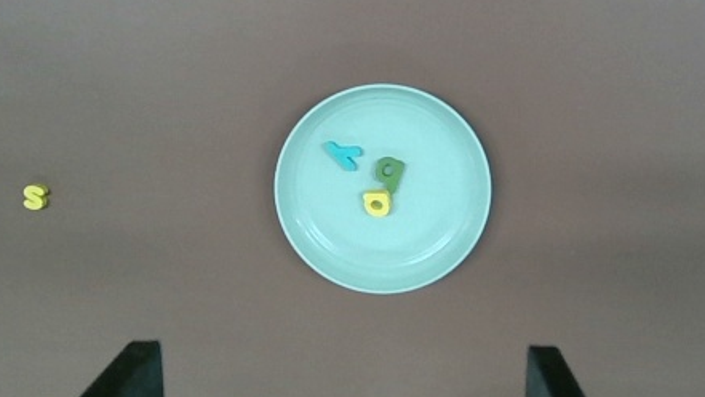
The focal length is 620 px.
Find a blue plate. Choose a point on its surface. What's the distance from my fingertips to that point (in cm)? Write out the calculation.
Where the fingertips would meet: pixel (350, 359), depth ≈ 16.4 cm
Blue plate: pixel (374, 239), depth ≈ 59.5 cm
Ahead = object depth − fingertip depth = 59.5 − 16.4 = 43.1 cm
Right of the fingertips ≈ -0.4 cm
Down from the fingertips ≈ 4.1 cm
Distance = √(ahead² + right² + down²) = √(43.1² + (-0.4)² + 4.1²) = 43.3 cm
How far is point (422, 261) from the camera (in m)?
0.59
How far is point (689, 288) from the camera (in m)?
0.60
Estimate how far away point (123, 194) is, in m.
0.60
